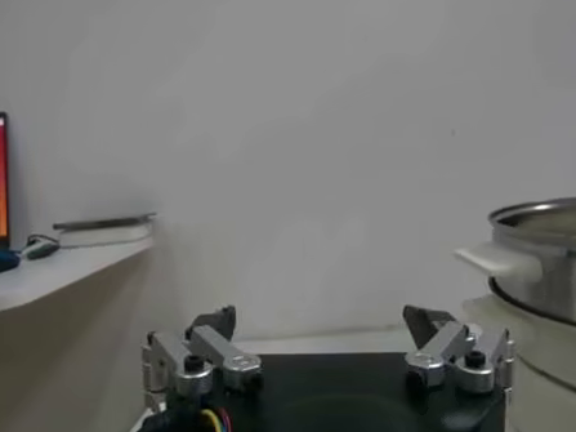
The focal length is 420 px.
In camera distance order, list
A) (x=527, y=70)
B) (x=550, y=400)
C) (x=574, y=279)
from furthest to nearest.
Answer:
(x=527, y=70)
(x=550, y=400)
(x=574, y=279)

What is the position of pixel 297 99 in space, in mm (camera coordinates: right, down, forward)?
(16, -192, 700)

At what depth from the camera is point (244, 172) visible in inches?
28.51

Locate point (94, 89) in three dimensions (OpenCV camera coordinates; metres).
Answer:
(-0.329, -0.215, 0.725)

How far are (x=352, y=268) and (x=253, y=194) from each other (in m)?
0.214

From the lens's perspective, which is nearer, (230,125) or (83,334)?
(230,125)

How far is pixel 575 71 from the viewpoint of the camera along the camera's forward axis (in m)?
0.657

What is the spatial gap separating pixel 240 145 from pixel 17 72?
1.330 ft

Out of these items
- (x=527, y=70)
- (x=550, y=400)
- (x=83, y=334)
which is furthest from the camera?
(x=83, y=334)

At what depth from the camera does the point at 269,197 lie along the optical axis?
72.7 centimetres

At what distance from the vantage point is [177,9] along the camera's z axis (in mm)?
696

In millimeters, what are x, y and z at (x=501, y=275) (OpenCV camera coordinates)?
(179, 50, 349)

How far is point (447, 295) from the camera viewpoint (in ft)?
2.377

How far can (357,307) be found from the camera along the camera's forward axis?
2.433 feet

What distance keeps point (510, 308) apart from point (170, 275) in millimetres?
568

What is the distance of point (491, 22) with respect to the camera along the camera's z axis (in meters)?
0.658

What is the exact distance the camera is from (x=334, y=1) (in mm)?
674

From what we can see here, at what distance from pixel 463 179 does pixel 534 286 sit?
38.5 cm

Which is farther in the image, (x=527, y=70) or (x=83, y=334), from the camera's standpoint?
(x=83, y=334)

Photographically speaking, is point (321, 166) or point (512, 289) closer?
point (512, 289)

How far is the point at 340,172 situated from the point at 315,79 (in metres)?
0.158

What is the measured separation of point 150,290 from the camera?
0.768 metres

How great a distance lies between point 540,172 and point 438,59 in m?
0.249
